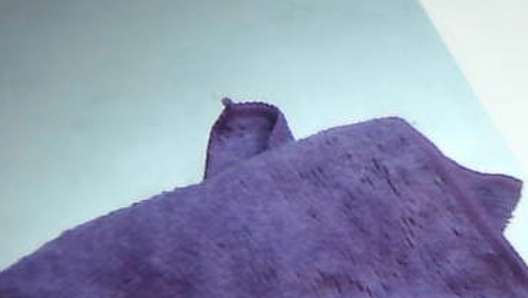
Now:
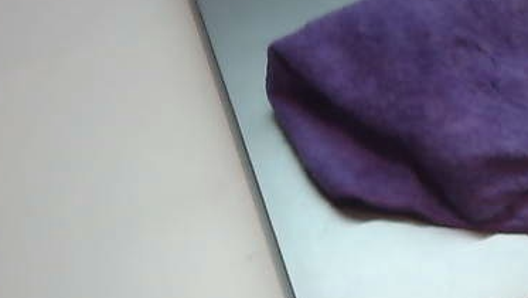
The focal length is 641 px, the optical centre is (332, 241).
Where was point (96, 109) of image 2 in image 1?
out of view
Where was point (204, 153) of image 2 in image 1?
out of view
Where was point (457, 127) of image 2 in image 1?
out of view
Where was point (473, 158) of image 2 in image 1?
out of view
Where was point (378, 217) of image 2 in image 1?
out of view
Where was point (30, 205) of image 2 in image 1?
out of view
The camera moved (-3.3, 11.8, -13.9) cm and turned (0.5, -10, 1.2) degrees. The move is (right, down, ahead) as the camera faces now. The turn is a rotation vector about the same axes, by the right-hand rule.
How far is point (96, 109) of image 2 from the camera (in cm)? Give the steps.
In image 1: out of view, so can't triangulate
Estimated depth ≈ 41.0 cm
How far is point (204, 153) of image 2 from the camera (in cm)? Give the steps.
In image 1: out of view, so can't triangulate
Estimated depth ≈ 38.6 cm
